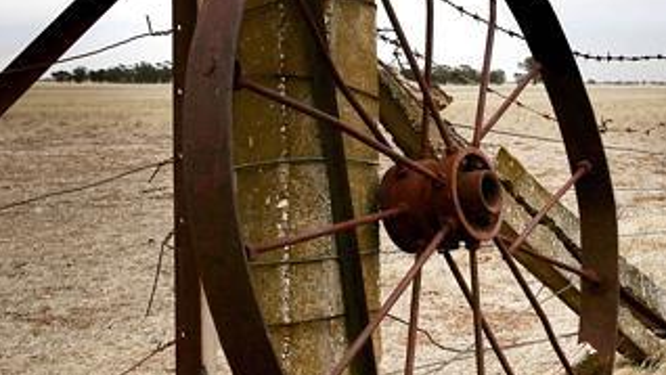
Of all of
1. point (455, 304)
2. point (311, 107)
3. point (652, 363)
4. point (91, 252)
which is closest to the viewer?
point (311, 107)

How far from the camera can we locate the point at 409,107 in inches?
151

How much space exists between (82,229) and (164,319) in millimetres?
4469

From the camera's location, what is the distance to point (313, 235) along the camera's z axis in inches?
119

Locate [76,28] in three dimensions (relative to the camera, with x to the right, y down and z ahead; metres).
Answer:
(-0.81, -0.51, 3.30)

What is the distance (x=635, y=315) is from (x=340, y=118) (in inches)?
99.6

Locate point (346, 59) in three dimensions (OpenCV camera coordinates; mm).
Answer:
(48, -439, 3537)

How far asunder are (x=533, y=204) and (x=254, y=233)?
159cm

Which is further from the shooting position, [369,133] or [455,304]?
[455,304]

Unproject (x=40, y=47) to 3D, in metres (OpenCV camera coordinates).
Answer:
(-0.92, -0.44, 3.27)

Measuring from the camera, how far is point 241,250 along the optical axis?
249 cm

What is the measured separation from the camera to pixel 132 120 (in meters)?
33.8

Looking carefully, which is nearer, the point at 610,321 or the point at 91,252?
the point at 610,321

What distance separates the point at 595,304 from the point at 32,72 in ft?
8.47

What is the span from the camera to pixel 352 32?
3561mm

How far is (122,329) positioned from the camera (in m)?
7.29

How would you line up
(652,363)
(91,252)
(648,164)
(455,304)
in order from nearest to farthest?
(652,363), (455,304), (91,252), (648,164)

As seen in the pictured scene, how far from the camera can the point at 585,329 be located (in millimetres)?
4422

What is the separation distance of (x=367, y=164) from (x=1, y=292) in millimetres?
5925

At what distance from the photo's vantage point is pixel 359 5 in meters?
3.58

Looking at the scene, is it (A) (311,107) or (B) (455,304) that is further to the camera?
(B) (455,304)

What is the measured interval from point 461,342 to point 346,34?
379cm

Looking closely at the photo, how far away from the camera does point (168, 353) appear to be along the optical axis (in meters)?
6.69
